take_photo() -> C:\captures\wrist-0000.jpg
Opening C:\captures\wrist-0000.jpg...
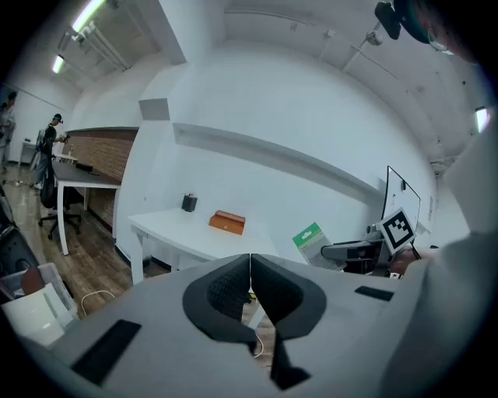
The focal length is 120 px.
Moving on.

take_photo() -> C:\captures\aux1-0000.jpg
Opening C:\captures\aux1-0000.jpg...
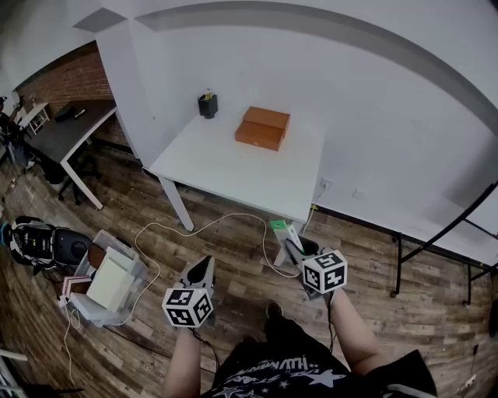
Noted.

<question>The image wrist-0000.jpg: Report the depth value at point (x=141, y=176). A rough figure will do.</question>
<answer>0.86 m.</answer>
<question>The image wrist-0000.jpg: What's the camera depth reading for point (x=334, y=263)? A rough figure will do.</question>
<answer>0.21 m.</answer>
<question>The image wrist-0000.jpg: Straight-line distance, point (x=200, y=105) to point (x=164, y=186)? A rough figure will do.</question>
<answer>0.87 m.</answer>
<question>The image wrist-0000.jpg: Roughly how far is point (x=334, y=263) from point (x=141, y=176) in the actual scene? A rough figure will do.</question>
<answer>1.41 m.</answer>
